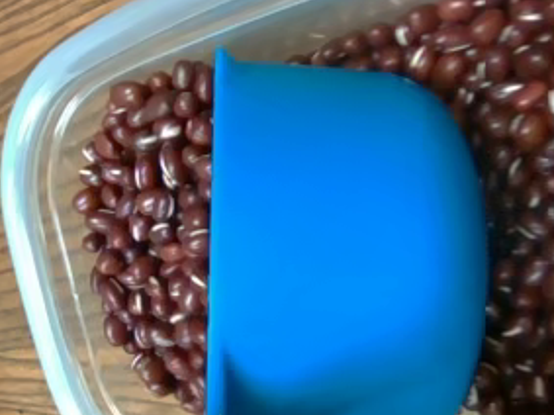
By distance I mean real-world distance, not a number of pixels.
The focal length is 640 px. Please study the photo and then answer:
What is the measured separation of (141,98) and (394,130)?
60 millimetres

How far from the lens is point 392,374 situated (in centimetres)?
10.1

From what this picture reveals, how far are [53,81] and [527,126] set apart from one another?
0.096 metres

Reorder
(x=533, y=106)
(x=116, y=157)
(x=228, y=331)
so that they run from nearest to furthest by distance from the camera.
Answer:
1. (x=228, y=331)
2. (x=533, y=106)
3. (x=116, y=157)

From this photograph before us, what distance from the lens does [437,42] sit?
132mm

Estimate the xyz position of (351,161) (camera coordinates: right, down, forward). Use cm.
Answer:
(1.2, -0.7, 10.7)

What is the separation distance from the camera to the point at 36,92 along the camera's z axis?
5.39 inches

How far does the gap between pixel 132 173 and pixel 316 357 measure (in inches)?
2.94

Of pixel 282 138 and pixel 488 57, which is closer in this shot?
pixel 282 138

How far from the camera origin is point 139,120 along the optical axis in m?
0.146

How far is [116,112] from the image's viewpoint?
0.145 metres

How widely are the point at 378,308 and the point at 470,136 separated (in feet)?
0.158

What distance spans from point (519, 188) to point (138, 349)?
0.098 m

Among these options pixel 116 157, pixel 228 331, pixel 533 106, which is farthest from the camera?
pixel 116 157

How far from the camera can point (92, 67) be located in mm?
132

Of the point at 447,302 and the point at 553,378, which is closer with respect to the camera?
the point at 447,302

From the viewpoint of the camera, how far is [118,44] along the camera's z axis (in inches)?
5.02

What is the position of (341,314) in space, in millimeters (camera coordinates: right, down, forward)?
(10, 17, 98)

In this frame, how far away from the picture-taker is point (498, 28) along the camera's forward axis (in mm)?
125

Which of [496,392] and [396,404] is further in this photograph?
[496,392]

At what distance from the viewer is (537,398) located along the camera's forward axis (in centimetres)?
13.1

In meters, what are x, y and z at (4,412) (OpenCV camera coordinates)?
(-0.129, 0.096, 0.285)

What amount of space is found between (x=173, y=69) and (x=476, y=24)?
62 mm
